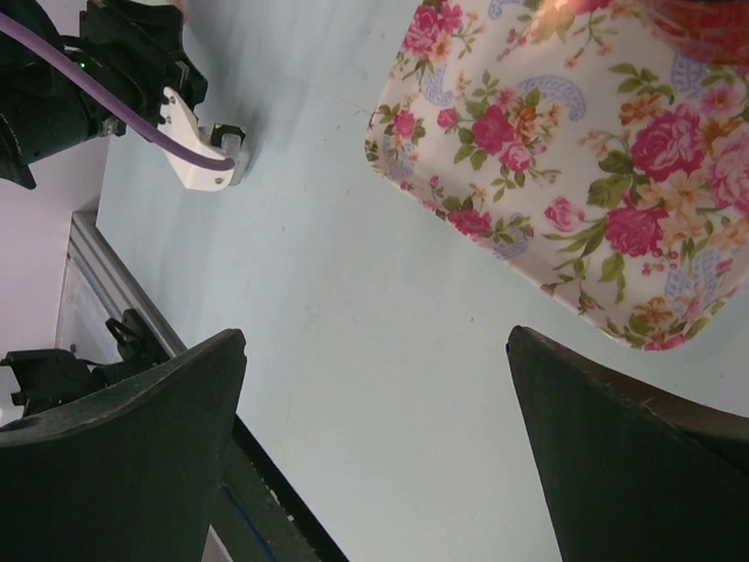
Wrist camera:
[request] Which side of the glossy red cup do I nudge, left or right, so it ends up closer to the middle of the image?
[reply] right
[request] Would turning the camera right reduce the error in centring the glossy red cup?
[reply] yes
